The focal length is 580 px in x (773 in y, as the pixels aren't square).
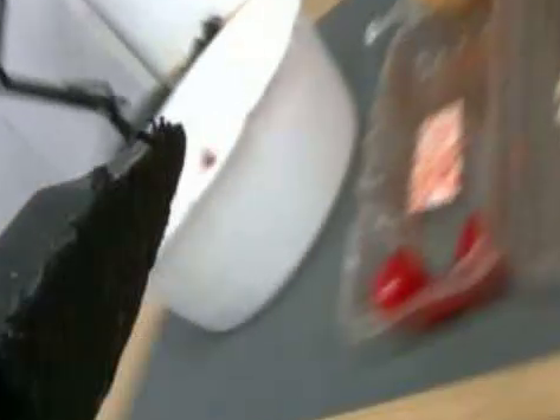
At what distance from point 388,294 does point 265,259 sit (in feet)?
0.44

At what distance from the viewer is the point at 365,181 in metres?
0.42

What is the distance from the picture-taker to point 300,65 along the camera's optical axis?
1.345 ft

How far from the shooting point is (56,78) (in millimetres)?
1257

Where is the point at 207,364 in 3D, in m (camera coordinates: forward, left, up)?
(0.516, 0.058, -0.097)

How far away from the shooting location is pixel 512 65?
1.096ft

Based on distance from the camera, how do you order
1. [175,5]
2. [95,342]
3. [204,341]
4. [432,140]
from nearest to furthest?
[95,342] → [432,140] → [204,341] → [175,5]

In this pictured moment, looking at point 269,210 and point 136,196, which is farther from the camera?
point 269,210

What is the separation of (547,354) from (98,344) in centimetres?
21.8

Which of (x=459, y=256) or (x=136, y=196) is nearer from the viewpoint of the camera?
(x=136, y=196)

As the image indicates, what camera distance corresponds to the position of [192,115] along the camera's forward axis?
23.22 inches

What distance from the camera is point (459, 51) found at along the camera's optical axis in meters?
0.41

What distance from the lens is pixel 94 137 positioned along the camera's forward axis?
1.36 m

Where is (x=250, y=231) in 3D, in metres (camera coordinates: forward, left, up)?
(0.413, 0.019, -0.010)

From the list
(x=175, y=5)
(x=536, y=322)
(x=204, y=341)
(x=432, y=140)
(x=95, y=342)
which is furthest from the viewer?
(x=175, y=5)

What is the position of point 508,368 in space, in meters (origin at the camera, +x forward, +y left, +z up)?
(0.268, -0.109, -0.058)

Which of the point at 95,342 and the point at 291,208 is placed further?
the point at 291,208

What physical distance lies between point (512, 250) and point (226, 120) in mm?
356

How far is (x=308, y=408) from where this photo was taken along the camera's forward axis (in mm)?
380

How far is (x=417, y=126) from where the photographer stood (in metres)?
0.39

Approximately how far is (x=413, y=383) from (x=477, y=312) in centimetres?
4.7

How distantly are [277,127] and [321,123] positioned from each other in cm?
4.3
